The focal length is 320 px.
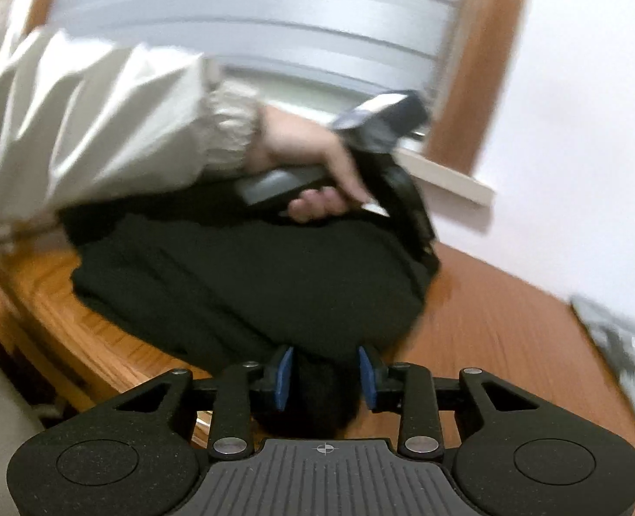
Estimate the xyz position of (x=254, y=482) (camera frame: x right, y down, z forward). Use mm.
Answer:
(-11, 37, 43)

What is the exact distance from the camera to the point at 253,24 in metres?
0.489

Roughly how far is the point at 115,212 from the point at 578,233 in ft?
1.953

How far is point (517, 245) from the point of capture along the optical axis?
1.413 feet

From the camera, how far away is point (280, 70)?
1.713 feet

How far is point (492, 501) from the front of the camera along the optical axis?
0.035m

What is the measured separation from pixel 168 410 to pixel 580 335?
46.1 cm

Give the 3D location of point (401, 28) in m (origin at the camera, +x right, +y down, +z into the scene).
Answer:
(0.134, -0.382, 0.427)

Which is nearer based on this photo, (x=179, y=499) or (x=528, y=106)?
(x=179, y=499)

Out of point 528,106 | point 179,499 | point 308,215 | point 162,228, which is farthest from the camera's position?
point 528,106

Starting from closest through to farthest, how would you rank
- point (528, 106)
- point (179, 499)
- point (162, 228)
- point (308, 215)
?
point (179, 499) → point (162, 228) → point (308, 215) → point (528, 106)

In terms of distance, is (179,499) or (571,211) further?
(571,211)

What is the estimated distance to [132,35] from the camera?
55.3 centimetres

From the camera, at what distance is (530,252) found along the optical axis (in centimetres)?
42.7

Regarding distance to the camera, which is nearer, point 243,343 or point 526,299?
point 243,343

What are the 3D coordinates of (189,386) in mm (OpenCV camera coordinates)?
(-35, 35, 80)

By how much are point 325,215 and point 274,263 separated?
0.269 feet

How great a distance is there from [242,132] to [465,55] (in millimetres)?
345

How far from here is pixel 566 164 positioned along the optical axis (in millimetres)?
368

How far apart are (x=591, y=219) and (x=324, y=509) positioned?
1.827 feet

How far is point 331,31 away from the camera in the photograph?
1.514ft

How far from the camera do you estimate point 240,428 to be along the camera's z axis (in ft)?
0.194

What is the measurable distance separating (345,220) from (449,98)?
274 millimetres
